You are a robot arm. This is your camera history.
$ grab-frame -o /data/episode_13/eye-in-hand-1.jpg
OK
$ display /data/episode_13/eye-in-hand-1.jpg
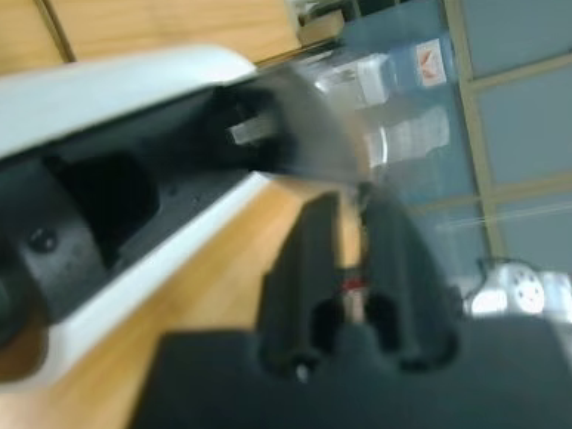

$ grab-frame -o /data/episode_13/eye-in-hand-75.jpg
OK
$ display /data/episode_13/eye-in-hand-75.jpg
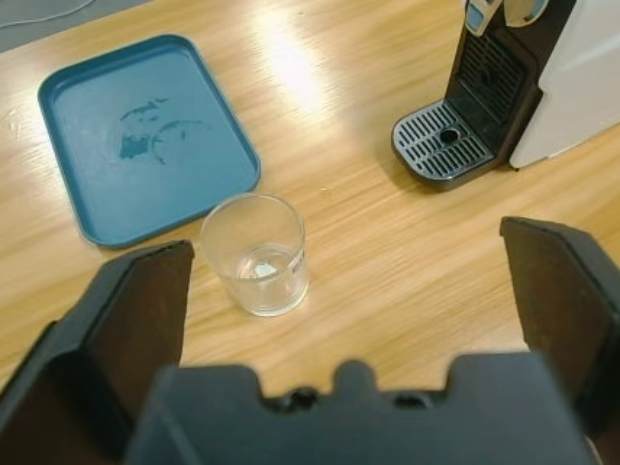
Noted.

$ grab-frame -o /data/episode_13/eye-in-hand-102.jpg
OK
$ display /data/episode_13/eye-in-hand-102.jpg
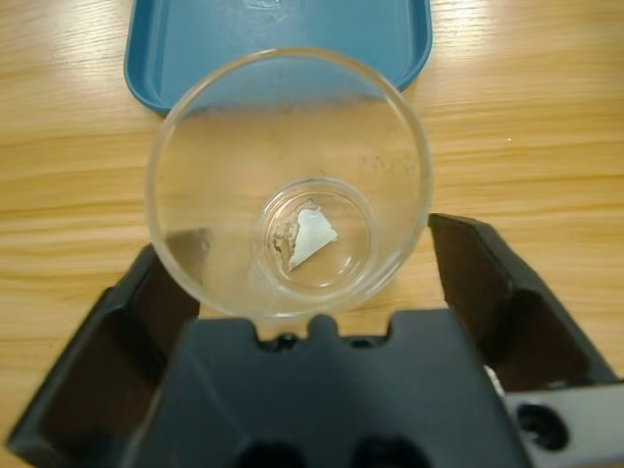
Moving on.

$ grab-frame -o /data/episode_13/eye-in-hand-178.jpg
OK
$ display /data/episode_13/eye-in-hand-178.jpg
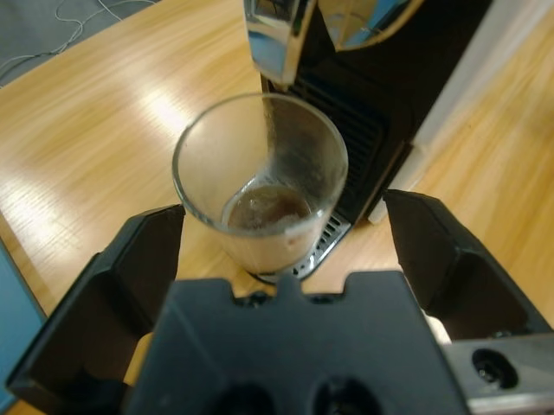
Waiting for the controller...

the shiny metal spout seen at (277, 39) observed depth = 3 inches
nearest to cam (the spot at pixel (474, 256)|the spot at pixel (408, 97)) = the spot at pixel (474, 256)
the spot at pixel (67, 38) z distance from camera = 60 inches
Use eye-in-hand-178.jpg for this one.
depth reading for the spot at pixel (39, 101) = 11 inches
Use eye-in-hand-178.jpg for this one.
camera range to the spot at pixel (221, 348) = 2 inches
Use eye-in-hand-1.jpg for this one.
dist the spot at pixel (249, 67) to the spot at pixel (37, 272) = 7 inches
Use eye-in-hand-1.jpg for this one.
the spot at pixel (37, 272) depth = 5 inches
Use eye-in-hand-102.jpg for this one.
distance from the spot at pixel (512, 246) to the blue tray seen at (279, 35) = 7 inches
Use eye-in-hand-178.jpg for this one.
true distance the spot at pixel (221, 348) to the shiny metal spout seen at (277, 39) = 3 inches
